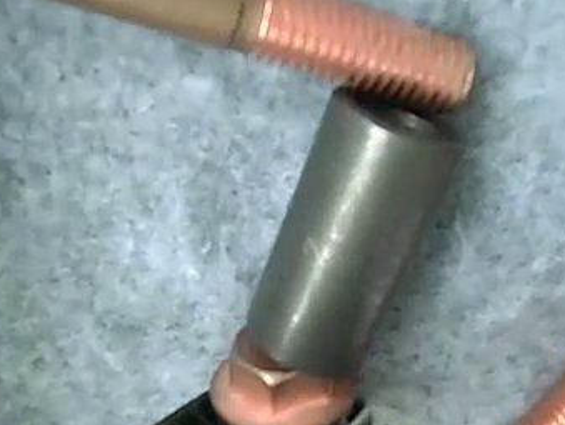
Query: What's nearer the camera in this picture, the spot at x=20, y=279 or the spot at x=160, y=12?
Result: The spot at x=160, y=12, I think.
Query: I want to know how far the spot at x=20, y=279 is from the dark sleeve located at x=350, y=237.
Result: 47 millimeters
Query: What's the distance from my viewpoint to the dark sleeve located at x=350, y=237?
Result: The depth is 90 millimeters.
Query: So how far away from us is the spot at x=44, y=250 in this picture?
Result: It's roughly 103 millimeters from the lens.
